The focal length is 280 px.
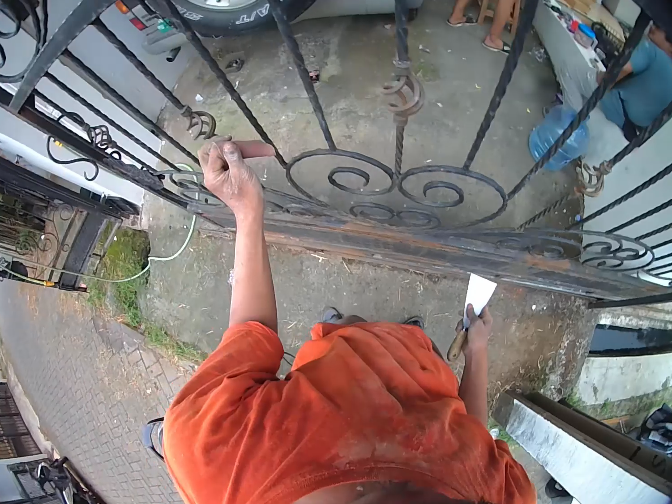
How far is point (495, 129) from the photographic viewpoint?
1263 mm

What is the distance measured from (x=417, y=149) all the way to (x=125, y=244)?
252.7 centimetres

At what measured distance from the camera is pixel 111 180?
6.462ft

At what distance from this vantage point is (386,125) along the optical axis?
1379 millimetres

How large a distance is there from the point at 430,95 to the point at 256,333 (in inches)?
61.63

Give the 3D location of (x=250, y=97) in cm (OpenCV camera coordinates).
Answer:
(-57.0, -105.2, 158.4)

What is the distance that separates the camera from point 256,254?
39.1cm

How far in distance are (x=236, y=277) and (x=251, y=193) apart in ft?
0.432

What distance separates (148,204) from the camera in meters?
1.767

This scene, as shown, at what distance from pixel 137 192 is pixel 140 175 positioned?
1504 millimetres

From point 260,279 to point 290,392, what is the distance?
7.94 inches

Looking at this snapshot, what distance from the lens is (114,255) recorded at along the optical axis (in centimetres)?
205.9

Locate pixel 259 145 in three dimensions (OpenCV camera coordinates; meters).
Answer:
(-0.103, -0.144, 0.341)

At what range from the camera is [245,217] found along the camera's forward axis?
0.361 metres

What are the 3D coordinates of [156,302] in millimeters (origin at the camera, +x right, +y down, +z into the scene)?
(-1370, 389, 1754)

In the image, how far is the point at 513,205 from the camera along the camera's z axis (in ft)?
4.001

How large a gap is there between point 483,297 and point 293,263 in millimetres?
1123

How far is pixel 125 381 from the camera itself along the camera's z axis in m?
1.698
